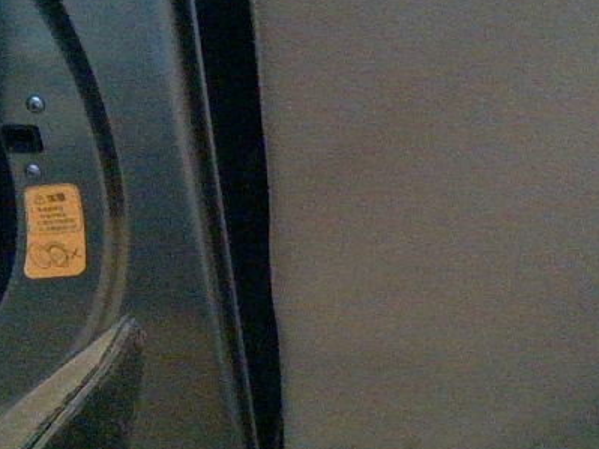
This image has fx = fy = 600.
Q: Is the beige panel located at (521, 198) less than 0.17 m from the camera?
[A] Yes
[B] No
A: [B]
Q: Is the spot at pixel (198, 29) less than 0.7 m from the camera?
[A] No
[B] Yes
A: [B]
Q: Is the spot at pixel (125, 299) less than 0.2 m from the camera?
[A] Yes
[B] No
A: [B]
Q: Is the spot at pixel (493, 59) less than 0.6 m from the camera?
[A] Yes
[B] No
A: [A]
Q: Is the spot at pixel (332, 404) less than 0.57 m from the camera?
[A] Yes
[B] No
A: [A]
